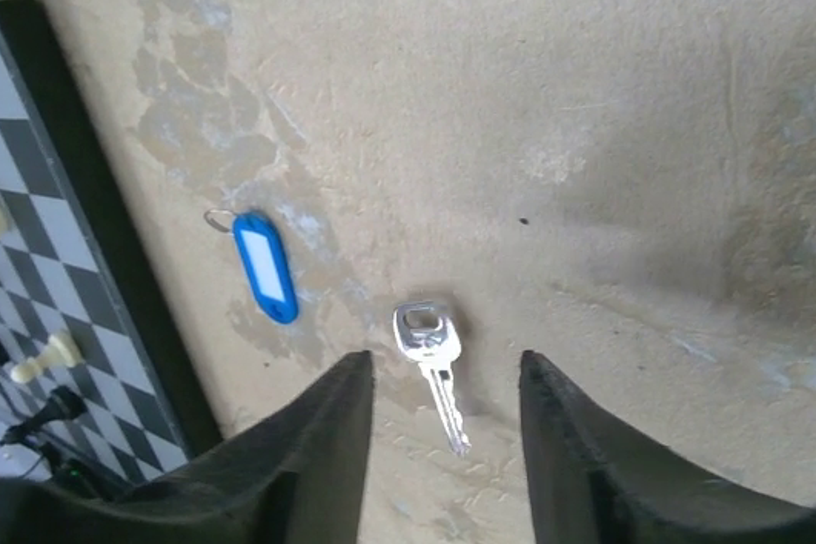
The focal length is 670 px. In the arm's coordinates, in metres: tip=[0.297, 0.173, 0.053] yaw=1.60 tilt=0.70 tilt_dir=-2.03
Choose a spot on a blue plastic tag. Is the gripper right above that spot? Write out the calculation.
Blue plastic tag: at (255, 237)
Where the gripper would land: (546, 310)
Gap right in the image ≈ -0.115 m
Gap up in the image ≈ -0.008 m, ignoring height (the point only appears above the landing spot because of the viewpoint)
Image right, in the arm's axes = (cos(yaw), sin(yaw)) = (cos(1.60), sin(1.60)) = (-0.029, 1.000)
Image up, in the arm's axes = (-sin(yaw), cos(yaw)) = (-1.000, -0.029)
Move = gap right × image right + gap up × image up = -0.115 × (-0.029, 1.000) + (-0.008) × (-1.000, -0.029) = (0.011, -0.115) m
Goal = tip + move = (0.297, 0.173) + (0.011, -0.115) = (0.308, 0.058) m
Length of the move = √(0.011² + (-0.115)²) = 0.116 m
Lined up (within 0.02 m)? 0.116 ≥ 0.02, so no
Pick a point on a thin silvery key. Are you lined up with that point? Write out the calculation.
Thin silvery key: at (423, 321)
Where the gripper would land: (546, 310)
Gap right in the image ≈ -0.043 m
Gap up in the image ≈ -0.019 m
Image right, in the arm's axes = (cos(yaw), sin(yaw)) = (cos(1.60), sin(1.60)) = (-0.029, 1.000)
Image up, in the arm's axes = (-sin(yaw), cos(yaw)) = (-1.000, -0.029)
Move = gap right × image right + gap up × image up = -0.043 × (-0.029, 1.000) + (-0.019) × (-1.000, -0.029) = (0.020, -0.042) m
Goal = tip + move = (0.297, 0.173) + (0.020, -0.042) = (0.317, 0.131) m
Length of the move = √(0.020² + (-0.042)²) = 0.047 m
Lined up (within 0.02 m)? 0.047 ≥ 0.02, so no
